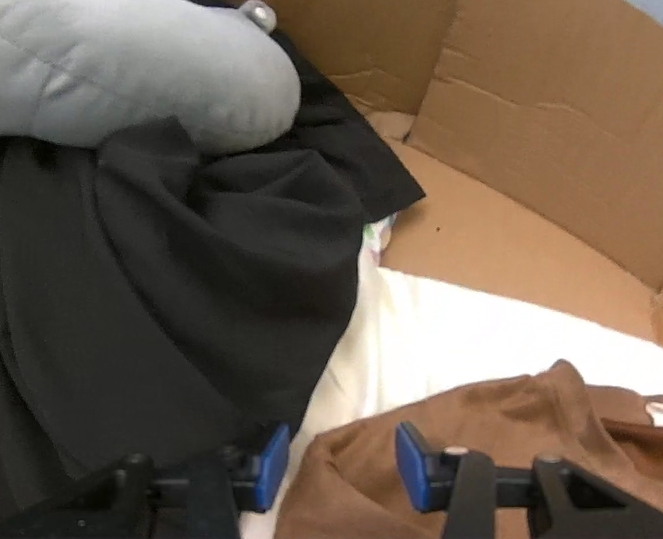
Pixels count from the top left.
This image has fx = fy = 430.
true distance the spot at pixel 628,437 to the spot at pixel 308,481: 21.2 cm
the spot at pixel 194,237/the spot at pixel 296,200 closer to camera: the spot at pixel 194,237
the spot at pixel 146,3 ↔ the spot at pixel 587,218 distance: 38.8 cm
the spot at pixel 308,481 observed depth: 17.1 cm
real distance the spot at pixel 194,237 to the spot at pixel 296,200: 4.8 cm
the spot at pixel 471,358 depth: 24.3 cm
